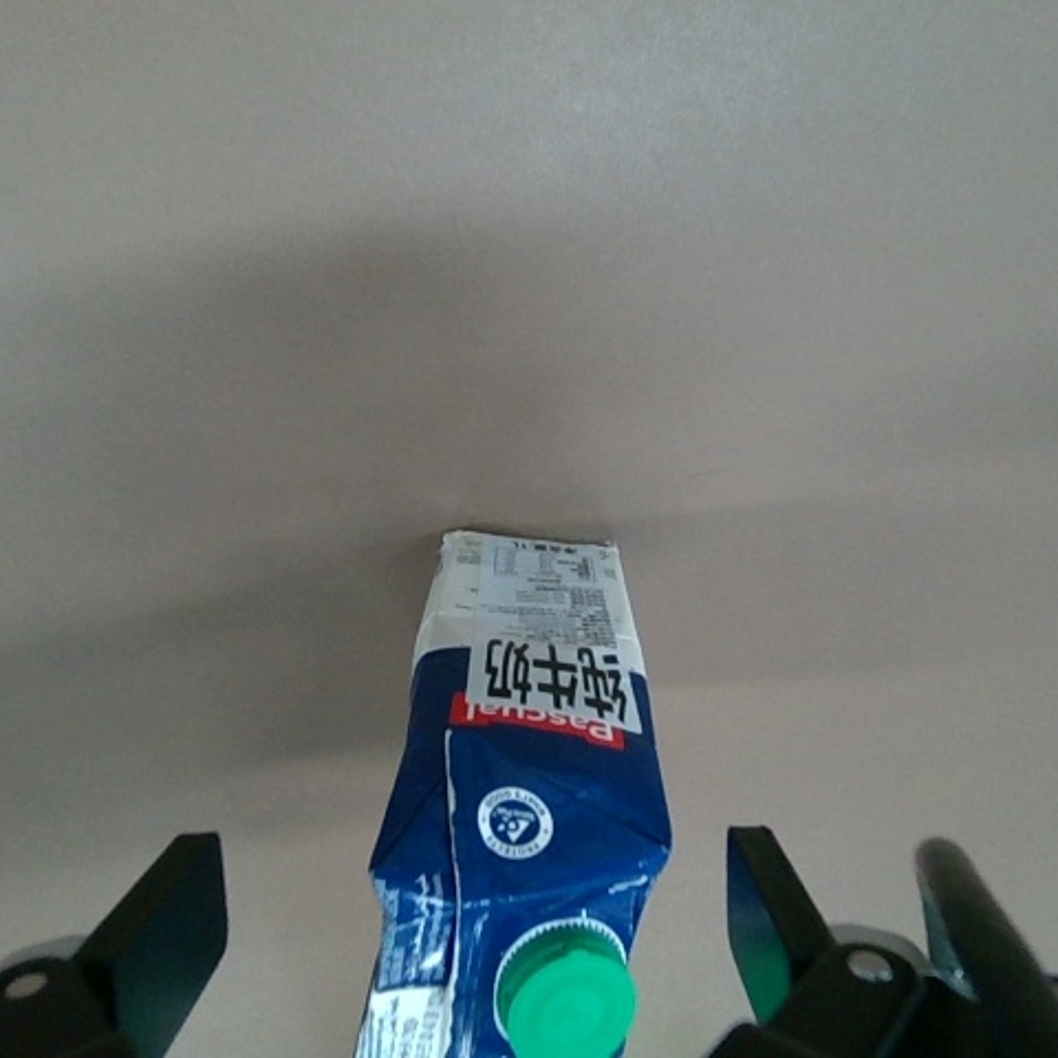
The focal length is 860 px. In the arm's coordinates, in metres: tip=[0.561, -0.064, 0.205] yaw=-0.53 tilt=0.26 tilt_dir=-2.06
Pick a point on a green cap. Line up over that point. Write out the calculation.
Green cap: pixel (563, 986)
Where the gripper would land: (494, 490)
Offset right in the picture ≈ 0.017 m
Offset up in the picture ≈ -0.045 m
Picture right, in the arm's axes = (cos(yaw), sin(yaw)) = (cos(-0.53), sin(-0.53)) = (0.863, -0.506)
Picture up, in the arm's axes = (-sin(yaw), cos(yaw)) = (0.506, 0.863)
Move = offset right * picture right + offset up * picture up = 0.017 * (0.863, -0.506) + (-0.045) * (0.506, 0.863) = (-0.008, -0.047) m
Goal = tip + move = (0.561, -0.064) + (-0.008, -0.047) = (0.553, -0.111) m
Distance to move = sqrt((-0.008)^2 + (-0.047)^2) = 0.048 m
Lined up before the move (within 0.02 m)? 0.048 >= 0.02, so no
